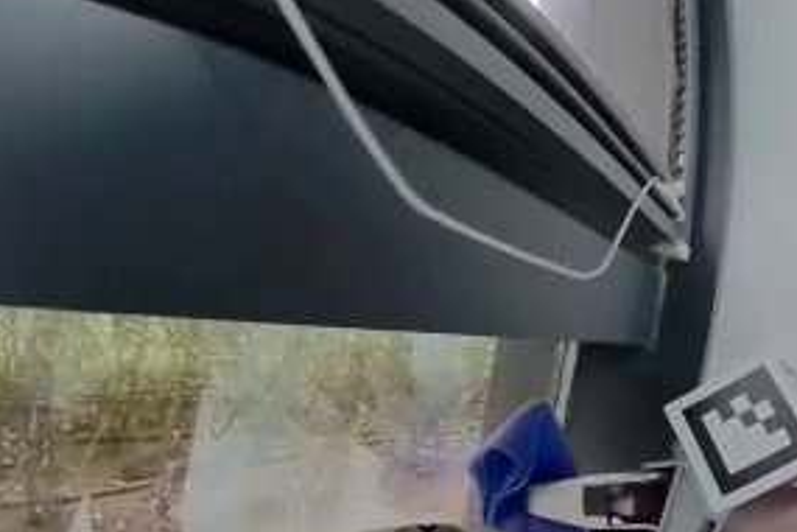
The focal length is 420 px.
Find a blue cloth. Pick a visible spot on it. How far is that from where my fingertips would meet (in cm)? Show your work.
Where the fingertips would meet: at (463, 523), depth ≈ 11.0 cm
Blue cloth: at (529, 449), depth ≈ 28.5 cm
Ahead = object depth - fingertip depth = 28.5 - 11.0 = 17.5 cm
Right of the fingertips ≈ 5.9 cm
Down from the fingertips ≈ 3.1 cm
Total distance = √(ahead² + right² + down²) = √(17.5² + 5.9² + 3.1²) = 18.7 cm
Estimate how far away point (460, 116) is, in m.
0.126
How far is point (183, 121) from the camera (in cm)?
7.9
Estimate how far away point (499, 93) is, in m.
0.123
